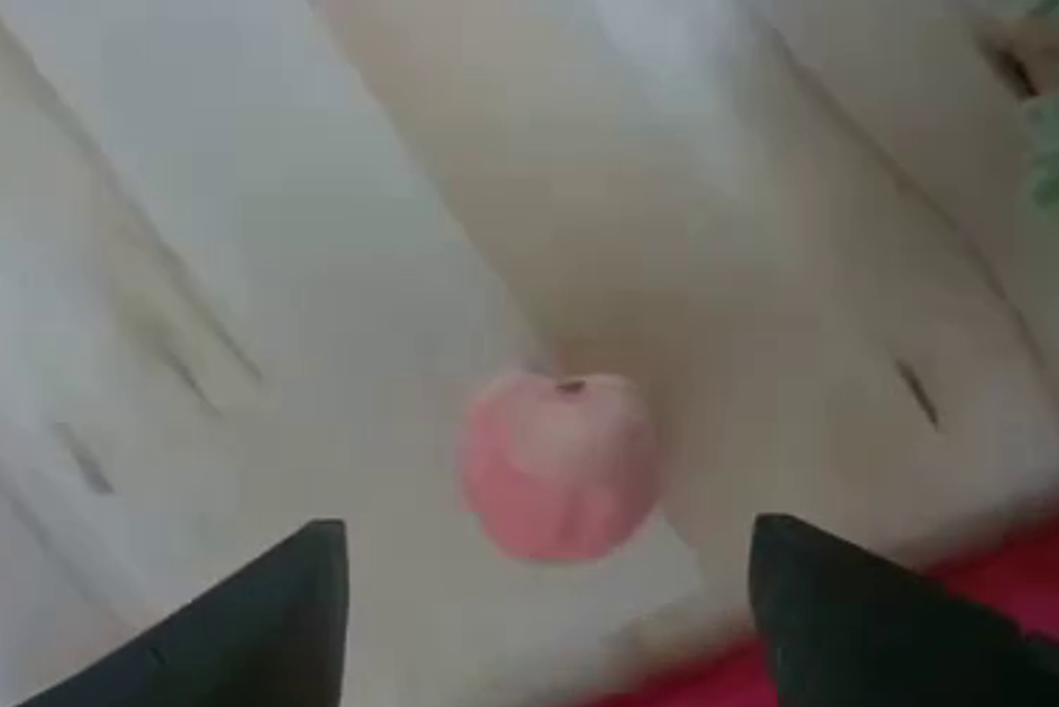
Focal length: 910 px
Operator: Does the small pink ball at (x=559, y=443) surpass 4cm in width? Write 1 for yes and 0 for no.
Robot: 0
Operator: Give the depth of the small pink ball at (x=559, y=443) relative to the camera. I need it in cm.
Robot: 12.8cm
